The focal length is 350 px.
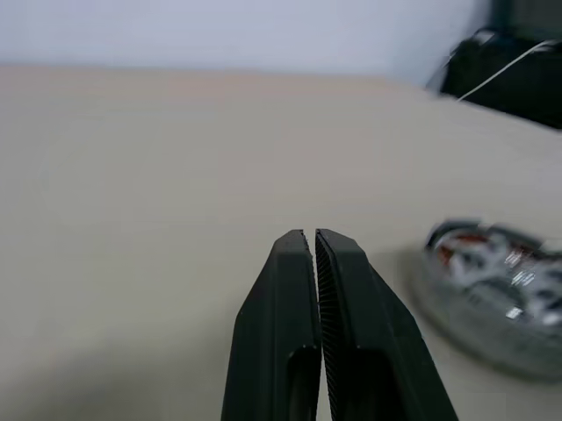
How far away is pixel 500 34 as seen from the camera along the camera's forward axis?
870mm

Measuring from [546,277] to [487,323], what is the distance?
4.3 cm

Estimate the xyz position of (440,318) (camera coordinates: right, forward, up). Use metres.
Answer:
(0.082, 0.174, -0.054)

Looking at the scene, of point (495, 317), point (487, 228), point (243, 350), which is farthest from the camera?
point (487, 228)

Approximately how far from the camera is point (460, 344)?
0.17 metres

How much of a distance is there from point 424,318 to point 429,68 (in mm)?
865

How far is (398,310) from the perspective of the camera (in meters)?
0.07

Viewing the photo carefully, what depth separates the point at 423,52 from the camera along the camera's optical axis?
83.4 cm

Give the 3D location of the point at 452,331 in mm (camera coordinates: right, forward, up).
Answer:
(86, 170, -59)

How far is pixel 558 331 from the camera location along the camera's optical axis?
147mm

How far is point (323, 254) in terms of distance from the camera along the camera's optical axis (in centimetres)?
8.4

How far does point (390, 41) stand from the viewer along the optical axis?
78.2 cm

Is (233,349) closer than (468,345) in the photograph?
Yes

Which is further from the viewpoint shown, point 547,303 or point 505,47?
point 505,47

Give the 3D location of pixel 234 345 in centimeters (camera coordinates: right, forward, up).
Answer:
(-0.8, 6.2, -2.4)

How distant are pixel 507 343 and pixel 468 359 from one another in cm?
1.8

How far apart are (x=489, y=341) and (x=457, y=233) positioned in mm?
60

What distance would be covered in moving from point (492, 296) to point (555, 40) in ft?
3.12

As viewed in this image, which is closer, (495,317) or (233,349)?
(233,349)

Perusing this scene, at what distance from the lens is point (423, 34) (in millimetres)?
809

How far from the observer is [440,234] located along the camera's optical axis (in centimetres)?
19.6

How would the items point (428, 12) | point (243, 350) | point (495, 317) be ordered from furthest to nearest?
point (428, 12) → point (495, 317) → point (243, 350)

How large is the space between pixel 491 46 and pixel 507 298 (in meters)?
0.92
